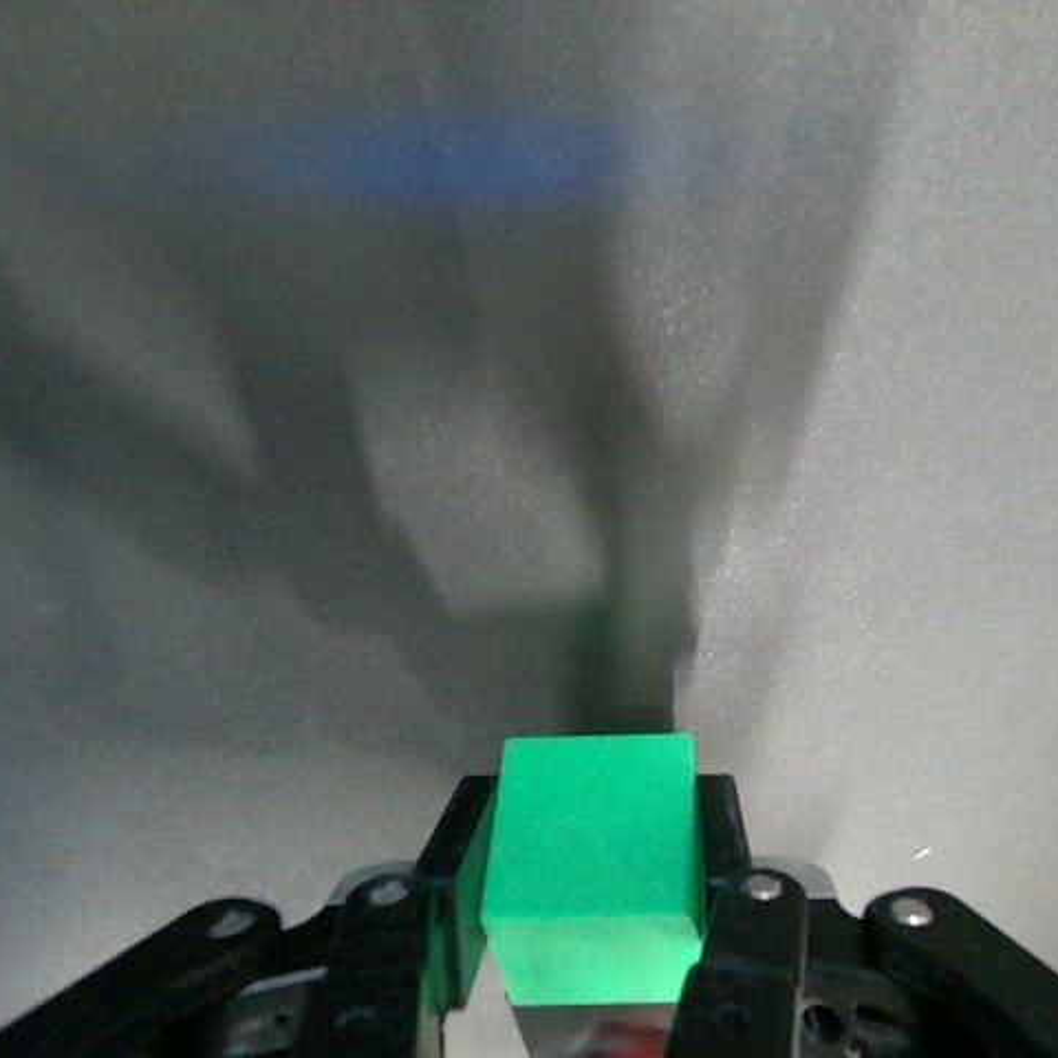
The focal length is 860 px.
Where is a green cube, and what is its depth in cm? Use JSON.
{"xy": [594, 887], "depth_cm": 13.1}
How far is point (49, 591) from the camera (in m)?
0.143
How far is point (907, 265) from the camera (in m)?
0.119
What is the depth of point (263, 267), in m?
0.113
